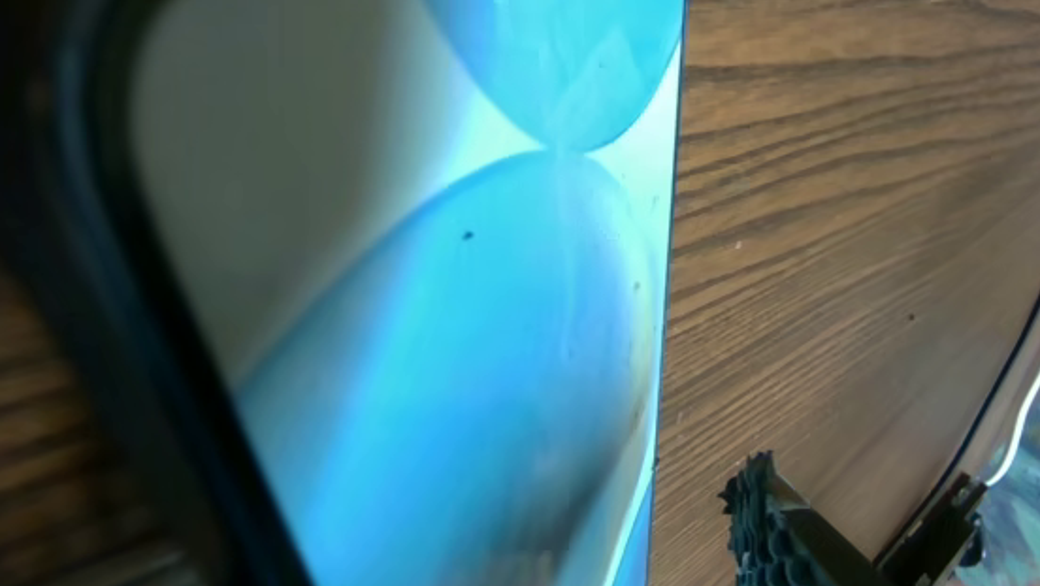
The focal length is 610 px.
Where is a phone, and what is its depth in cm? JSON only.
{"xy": [353, 129], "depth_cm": 5.8}
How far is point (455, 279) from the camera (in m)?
0.071
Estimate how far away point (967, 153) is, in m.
0.185
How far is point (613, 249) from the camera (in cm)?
8.9
